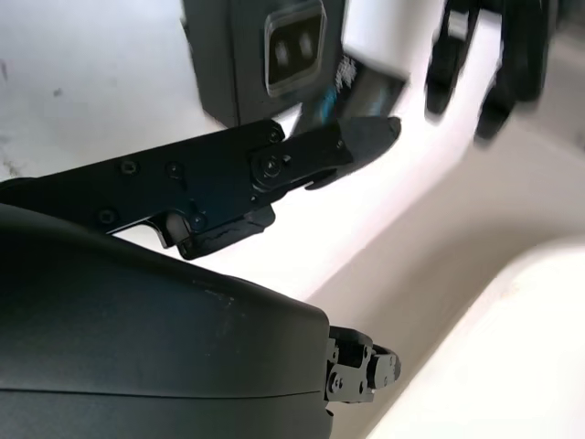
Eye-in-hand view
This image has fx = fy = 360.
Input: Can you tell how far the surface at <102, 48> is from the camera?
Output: 16.7 centimeters
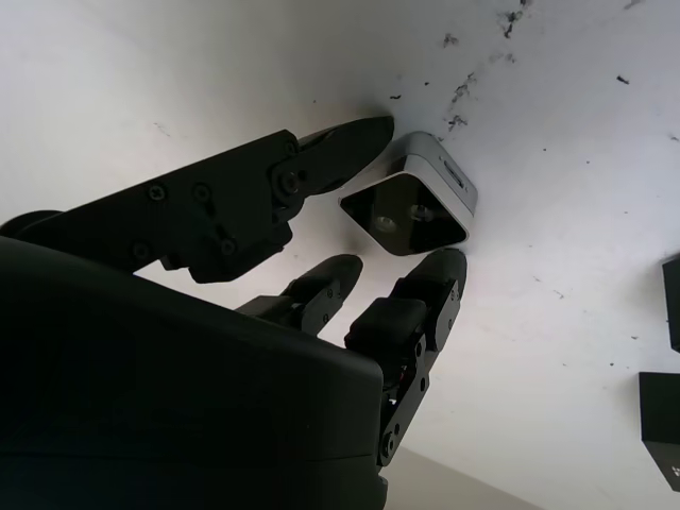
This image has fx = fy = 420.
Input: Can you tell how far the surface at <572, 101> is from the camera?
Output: 13.1 centimeters
